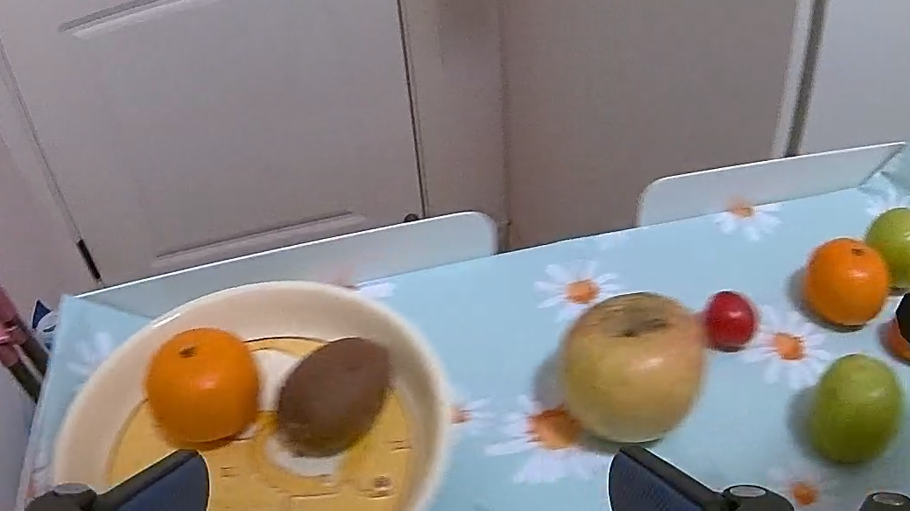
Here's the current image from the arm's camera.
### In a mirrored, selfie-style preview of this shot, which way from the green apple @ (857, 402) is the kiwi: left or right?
Right

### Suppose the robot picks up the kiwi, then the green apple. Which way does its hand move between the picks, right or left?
Right

